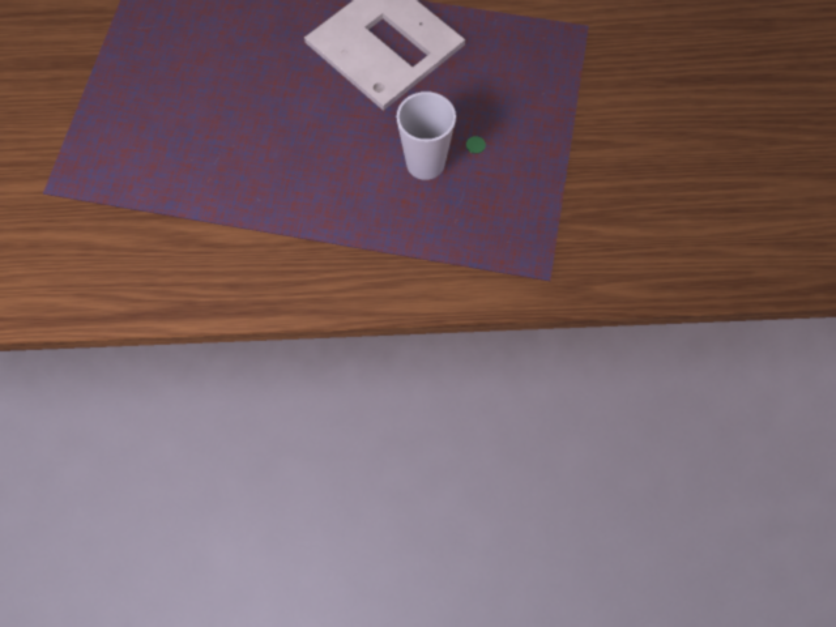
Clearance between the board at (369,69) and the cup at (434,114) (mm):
74 mm
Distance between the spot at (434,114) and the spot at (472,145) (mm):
86 mm
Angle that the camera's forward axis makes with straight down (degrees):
23 degrees
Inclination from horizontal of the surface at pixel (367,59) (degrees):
0 degrees
